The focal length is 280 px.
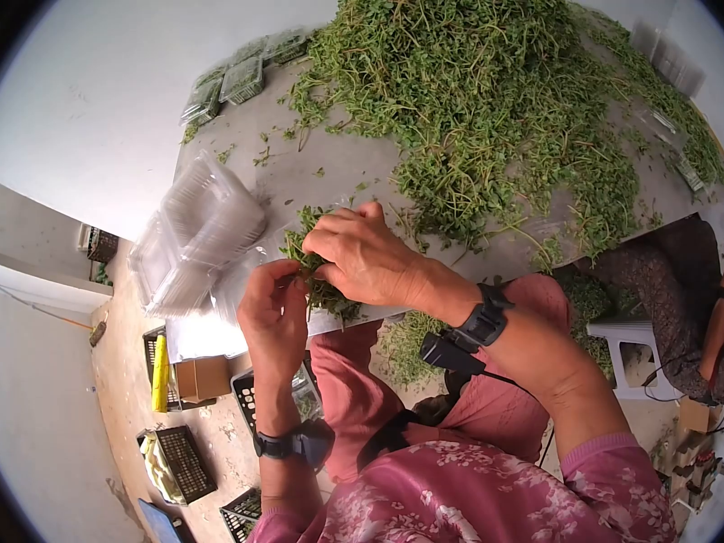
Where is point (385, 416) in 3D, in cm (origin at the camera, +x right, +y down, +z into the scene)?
(4.0, 26.9, 46.7)

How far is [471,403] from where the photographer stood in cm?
34.9

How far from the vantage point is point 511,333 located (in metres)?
0.23

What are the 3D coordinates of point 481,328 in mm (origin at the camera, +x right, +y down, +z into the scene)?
(108, 52, 232)

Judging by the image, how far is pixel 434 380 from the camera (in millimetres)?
1019

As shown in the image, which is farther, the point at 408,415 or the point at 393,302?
the point at 408,415

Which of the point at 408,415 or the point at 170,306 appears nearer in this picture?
the point at 170,306

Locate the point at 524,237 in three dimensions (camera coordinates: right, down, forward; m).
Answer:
(0.205, -0.045, 0.308)

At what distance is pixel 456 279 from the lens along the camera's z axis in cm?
24.9

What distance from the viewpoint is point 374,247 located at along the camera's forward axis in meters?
0.25

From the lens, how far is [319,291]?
0.33 meters

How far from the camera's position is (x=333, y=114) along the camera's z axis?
0.45m

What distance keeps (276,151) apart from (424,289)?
384mm

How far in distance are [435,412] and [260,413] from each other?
18.62 inches

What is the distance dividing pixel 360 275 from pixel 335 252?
1.19 inches

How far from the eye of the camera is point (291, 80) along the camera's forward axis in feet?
1.67

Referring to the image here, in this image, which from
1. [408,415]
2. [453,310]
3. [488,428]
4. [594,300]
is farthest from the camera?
[594,300]

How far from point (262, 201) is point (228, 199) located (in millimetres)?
138

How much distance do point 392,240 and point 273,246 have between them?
0.573 feet

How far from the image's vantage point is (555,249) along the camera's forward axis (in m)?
0.29

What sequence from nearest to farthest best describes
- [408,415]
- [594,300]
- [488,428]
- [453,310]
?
1. [453,310]
2. [488,428]
3. [408,415]
4. [594,300]

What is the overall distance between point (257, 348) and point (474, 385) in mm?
293

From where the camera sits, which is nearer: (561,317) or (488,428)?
(561,317)
